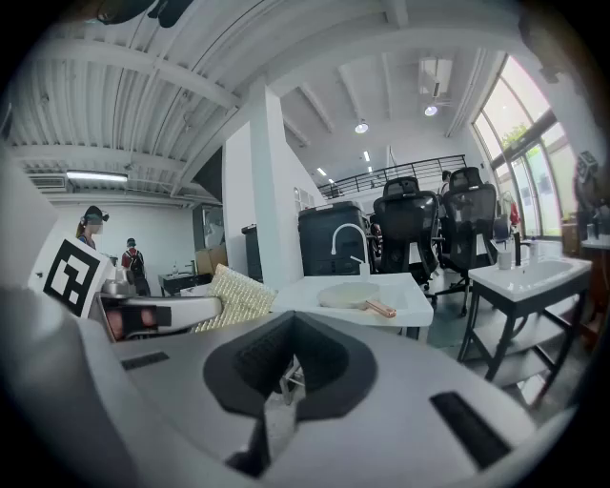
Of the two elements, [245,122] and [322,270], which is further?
[245,122]

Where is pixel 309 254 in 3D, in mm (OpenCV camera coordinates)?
(85, 90, 1164)

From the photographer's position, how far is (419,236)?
906 millimetres

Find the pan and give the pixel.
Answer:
[352, 296]

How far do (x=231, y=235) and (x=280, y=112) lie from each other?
4.684ft

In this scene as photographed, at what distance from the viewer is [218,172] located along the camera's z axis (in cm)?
210.8

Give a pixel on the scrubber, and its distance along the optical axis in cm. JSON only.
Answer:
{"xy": [233, 296], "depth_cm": 17.1}

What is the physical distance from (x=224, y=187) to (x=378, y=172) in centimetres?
609.3

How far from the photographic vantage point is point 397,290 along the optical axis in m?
0.60

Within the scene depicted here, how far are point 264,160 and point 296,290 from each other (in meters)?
0.92

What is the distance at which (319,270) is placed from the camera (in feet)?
3.70

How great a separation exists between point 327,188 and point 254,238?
211.69 inches

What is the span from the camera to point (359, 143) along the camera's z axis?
4.92 m

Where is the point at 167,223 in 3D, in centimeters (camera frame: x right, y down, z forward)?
(-314.5, -46.7, 271.8)

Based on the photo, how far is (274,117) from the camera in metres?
1.01

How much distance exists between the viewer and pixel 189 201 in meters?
2.92

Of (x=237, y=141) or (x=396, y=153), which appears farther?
(x=396, y=153)

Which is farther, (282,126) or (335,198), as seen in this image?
(335,198)

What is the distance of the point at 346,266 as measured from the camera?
105.1 cm
